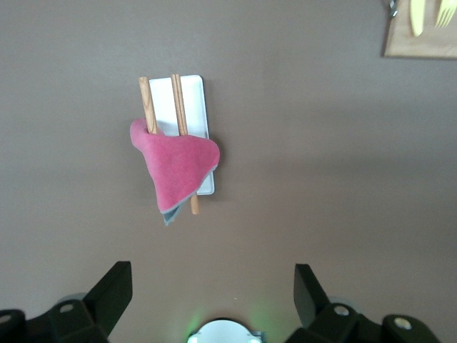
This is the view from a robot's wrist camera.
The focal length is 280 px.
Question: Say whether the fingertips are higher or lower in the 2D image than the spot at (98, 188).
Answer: In the 2D image, the fingertips appear lower than the spot at (98, 188).

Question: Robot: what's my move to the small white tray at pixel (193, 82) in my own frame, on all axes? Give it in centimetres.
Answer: 6.2 centimetres to the left, 20.5 centimetres up and 38.1 centimetres forward to get there.

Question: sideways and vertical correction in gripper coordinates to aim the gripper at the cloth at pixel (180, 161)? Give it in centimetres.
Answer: The alignment correction needed for the cloth at pixel (180, 161) in the gripper frame is 7.3 centimetres to the left and 5.8 centimetres up.

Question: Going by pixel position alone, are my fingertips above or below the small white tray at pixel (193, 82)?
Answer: In the shot, the fingertips are below the small white tray at pixel (193, 82).

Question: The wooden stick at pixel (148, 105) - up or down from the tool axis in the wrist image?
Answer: The answer is up.

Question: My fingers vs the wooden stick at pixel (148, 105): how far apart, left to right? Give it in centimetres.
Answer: Estimate: 12.6 centimetres to the left.

